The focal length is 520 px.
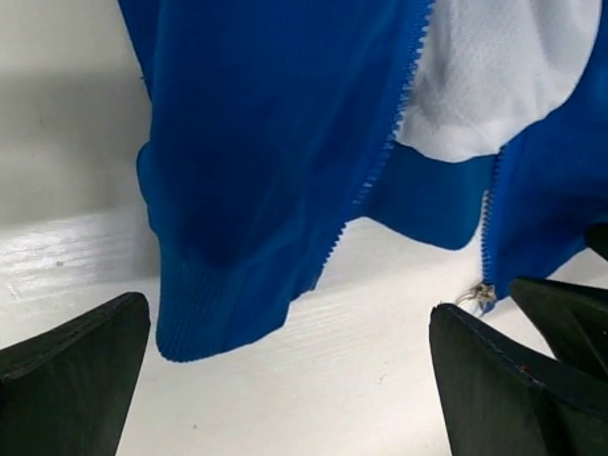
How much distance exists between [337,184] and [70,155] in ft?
0.282

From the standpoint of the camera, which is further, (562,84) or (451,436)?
(562,84)

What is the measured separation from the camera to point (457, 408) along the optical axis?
0.394 feet

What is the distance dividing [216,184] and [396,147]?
8.0 centimetres

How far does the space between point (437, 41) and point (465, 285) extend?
158 millimetres

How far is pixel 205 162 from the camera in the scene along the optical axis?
5.38 inches

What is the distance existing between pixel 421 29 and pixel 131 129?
0.313ft

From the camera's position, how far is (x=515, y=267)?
291 millimetres

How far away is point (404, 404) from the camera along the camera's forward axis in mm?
302

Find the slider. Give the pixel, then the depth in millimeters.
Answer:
[482, 293], 292 millimeters

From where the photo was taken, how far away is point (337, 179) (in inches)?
7.02

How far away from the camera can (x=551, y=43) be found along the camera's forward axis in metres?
0.176

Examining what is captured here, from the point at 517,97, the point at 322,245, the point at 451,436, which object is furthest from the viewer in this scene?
the point at 322,245

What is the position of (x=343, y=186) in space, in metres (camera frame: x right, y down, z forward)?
(0.014, -0.014, 0.183)

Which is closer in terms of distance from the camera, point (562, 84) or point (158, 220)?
point (158, 220)

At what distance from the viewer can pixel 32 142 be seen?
156mm

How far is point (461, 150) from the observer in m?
0.177

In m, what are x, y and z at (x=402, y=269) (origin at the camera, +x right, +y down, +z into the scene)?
(0.048, 0.021, 0.254)
